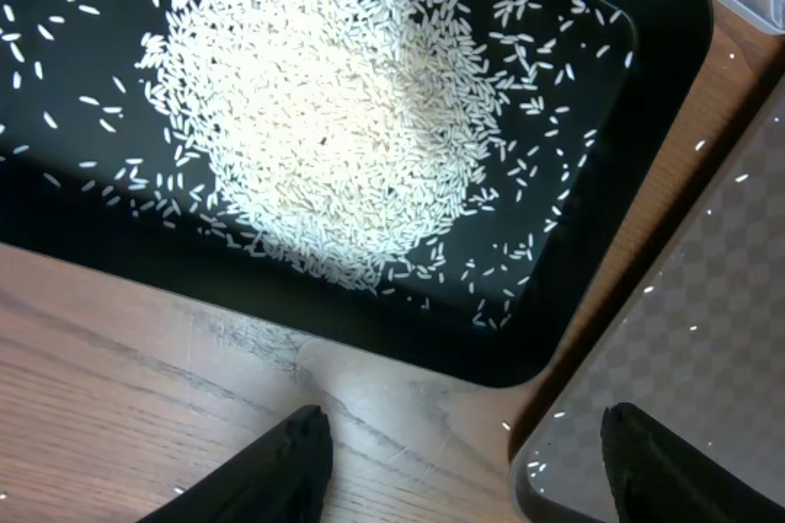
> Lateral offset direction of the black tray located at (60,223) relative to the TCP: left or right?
left
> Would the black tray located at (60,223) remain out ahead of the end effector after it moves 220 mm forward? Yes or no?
no
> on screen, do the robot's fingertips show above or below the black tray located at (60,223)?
below
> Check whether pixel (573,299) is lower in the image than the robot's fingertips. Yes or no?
no
